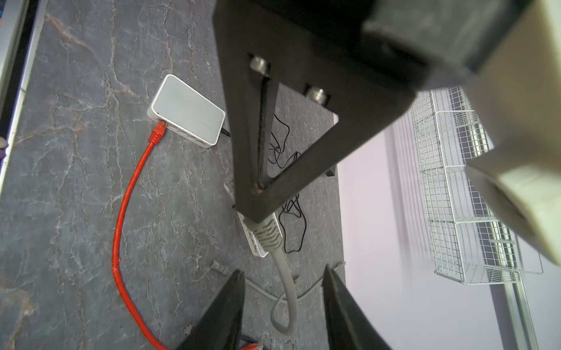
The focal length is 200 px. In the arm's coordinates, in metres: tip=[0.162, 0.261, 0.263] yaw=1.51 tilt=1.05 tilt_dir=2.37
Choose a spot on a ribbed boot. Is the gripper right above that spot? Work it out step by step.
Ribbed boot: at (269, 235)
Going straight down, the gripper lands at: (136, 244)
Gap right in the picture ≈ 0.000 m
Gap up in the picture ≈ 0.019 m
Picture right, in the arm's axes = (cos(yaw), sin(yaw)) = (cos(1.51), sin(1.51)) = (0.061, 0.998)
Picture up, in the arm's axes = (-sin(yaw), cos(yaw)) = (-0.998, 0.061)
Move = gap right · picture right + gap up · picture up = 0.000 · (0.061, 0.998) + 0.019 · (-0.998, 0.061) = (-0.019, 0.001) m
Goal = tip + move = (0.162, 0.261) + (-0.019, 0.001) = (0.143, 0.262) m
Length of the move = √((-0.019)² + 0.001²) = 0.019 m
Lined up (within 0.02 m)? 0.019 < 0.02, so yes
